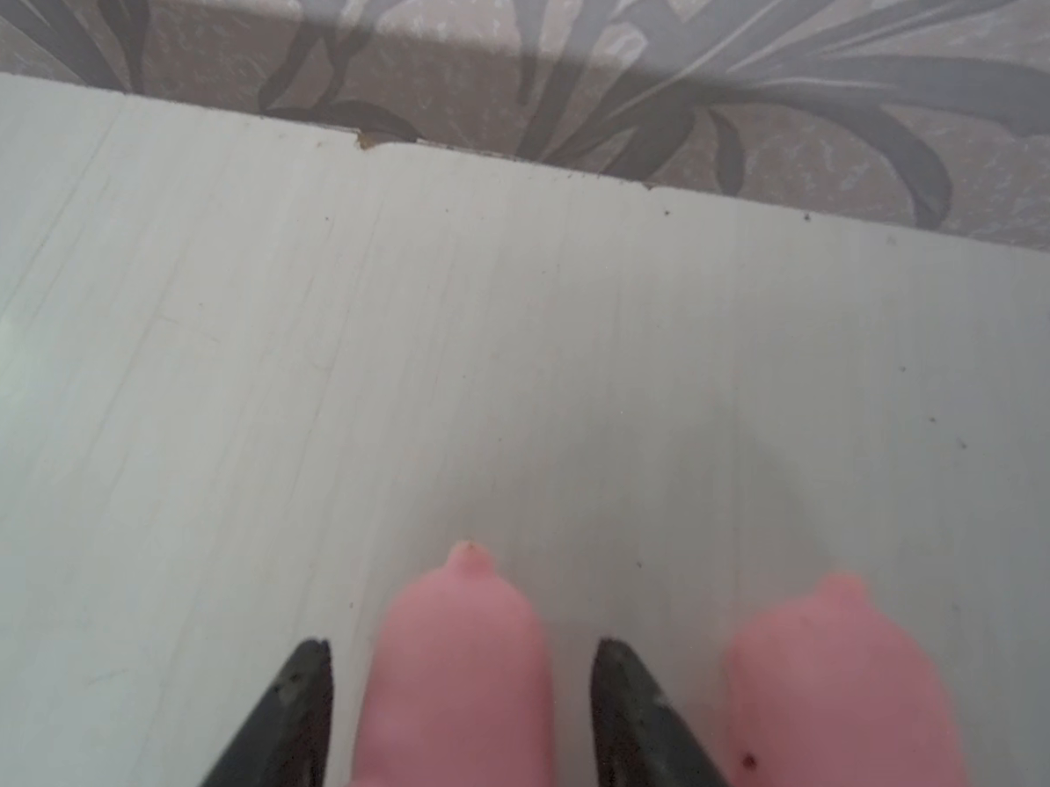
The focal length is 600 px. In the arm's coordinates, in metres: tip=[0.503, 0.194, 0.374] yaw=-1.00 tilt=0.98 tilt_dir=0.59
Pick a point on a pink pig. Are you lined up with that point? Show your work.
Pink pig: pixel (459, 691)
Where the gripper would land if it went straight down: (446, 668)
Gap right in the image ≈ 0.003 m
Gap up in the image ≈ -0.003 m
Image right, in the arm's axes = (cos(yaw), sin(yaw)) = (cos(-1.00), sin(-1.00)) = (0.540, -0.841)
Image up, in the arm's axes = (-sin(yaw), cos(yaw)) = (0.841, 0.540)
Move = gap right × image right + gap up × image up = 0.003 × (0.540, -0.841) + (-0.003) × (0.841, 0.540) = (-0.001, -0.004) m
Target = tip + move = (0.503, 0.194) + (-0.001, -0.004) = (0.502, 0.190) m
Distance to move = √((-0.001)² + (-0.004)²) = 0.004 m
Lined up (within 0.02 m)? 0.004 < 0.02, so yes
